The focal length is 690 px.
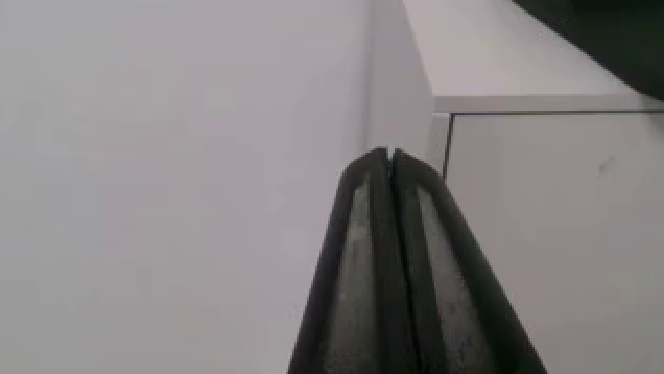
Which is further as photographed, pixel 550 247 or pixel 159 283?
pixel 159 283

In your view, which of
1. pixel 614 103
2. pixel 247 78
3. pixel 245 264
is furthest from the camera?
pixel 245 264

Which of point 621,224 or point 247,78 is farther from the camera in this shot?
point 247,78

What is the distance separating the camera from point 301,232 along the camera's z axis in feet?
2.07

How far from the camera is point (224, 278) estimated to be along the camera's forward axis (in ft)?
2.18

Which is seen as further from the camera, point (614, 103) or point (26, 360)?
point (26, 360)

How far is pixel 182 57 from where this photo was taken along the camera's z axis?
520 millimetres

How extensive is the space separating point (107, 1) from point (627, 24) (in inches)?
13.85

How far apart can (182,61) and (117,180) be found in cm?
13.0

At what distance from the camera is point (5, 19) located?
49.2cm

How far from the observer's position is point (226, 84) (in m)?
0.54

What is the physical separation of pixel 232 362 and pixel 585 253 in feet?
1.64

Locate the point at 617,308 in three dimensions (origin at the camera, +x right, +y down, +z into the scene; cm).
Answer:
(15.2, 6.5, 36.2)

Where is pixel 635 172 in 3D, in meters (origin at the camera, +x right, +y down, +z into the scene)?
(0.136, -0.006, 0.305)

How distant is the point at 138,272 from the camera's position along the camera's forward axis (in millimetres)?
650

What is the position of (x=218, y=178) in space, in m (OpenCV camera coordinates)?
(-0.100, -0.007, 0.589)

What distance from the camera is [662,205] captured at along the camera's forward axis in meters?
0.32

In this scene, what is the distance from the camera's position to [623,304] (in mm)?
361

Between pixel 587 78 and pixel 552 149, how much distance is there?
0.03m

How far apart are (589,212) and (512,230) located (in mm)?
37

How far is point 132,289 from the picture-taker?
2.176ft

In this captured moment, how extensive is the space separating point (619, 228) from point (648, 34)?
91 millimetres

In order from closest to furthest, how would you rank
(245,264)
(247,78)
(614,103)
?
(614,103), (247,78), (245,264)
